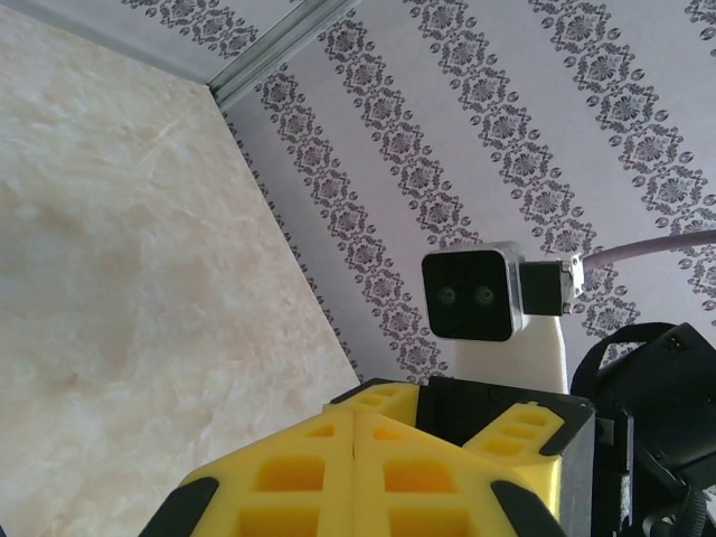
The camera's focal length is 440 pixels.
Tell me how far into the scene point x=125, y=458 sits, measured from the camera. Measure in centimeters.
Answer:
29.8cm.
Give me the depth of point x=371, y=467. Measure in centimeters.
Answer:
Approximately 6.8cm.
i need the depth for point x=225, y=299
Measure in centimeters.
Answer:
Close to 47.0cm.
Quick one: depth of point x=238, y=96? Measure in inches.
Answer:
Its depth is about 28.8in.
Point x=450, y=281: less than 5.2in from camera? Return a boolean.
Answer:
False
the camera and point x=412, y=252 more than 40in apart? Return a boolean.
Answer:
False
